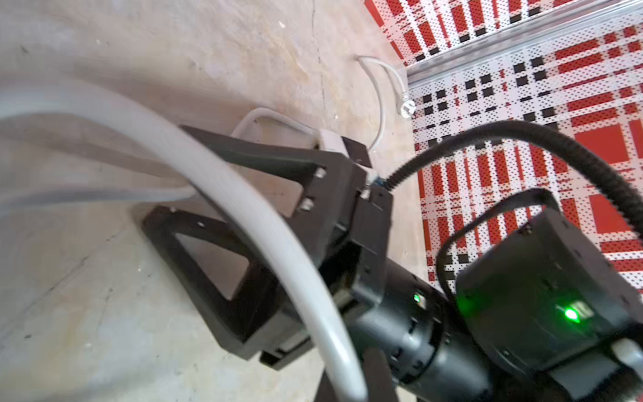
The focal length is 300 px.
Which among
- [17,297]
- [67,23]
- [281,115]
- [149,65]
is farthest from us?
[281,115]

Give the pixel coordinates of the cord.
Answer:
[243,207]

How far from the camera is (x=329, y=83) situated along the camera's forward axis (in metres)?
0.38

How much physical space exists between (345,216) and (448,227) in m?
0.60

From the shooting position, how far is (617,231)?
483mm

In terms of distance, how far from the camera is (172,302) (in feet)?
0.61

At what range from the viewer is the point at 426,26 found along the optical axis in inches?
24.38

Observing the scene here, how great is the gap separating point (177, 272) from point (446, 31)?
68.7 centimetres

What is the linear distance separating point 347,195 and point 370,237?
0.02 m

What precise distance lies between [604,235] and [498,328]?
558 millimetres

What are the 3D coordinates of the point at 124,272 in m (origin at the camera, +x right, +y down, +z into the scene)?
(-0.100, 0.034, 0.170)

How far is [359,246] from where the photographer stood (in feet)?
0.41

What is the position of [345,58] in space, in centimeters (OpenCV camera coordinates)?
(3.6, -18.7, 42.4)

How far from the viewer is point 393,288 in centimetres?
14.8

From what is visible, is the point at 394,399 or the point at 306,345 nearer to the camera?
the point at 394,399

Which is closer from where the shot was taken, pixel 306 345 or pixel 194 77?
pixel 306 345

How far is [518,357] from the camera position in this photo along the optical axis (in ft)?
0.41

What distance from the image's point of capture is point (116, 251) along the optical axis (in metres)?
0.17
